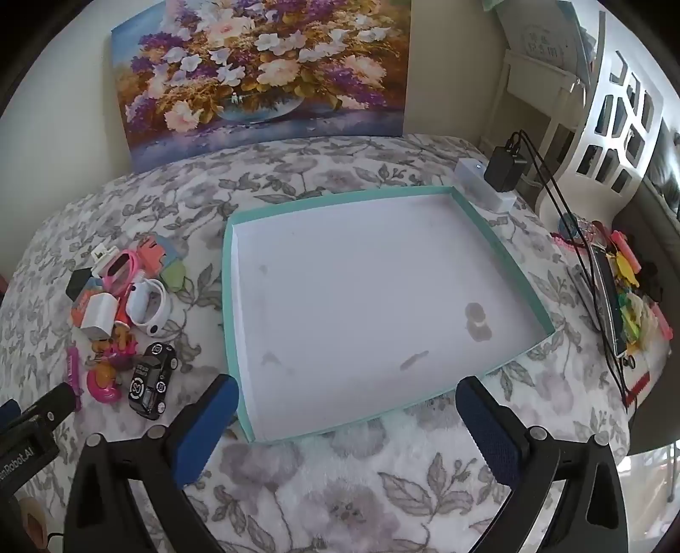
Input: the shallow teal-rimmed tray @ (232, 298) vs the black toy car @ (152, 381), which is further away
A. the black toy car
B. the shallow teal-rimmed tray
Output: B
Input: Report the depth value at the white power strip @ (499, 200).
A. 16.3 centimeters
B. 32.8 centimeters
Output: B
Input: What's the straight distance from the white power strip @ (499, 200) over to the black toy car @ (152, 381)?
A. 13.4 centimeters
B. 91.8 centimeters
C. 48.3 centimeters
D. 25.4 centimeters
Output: C
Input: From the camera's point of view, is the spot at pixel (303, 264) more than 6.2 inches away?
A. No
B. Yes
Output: B
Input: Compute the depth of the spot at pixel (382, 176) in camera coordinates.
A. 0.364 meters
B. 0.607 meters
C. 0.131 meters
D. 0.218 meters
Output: A
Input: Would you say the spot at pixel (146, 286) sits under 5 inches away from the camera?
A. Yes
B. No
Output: B
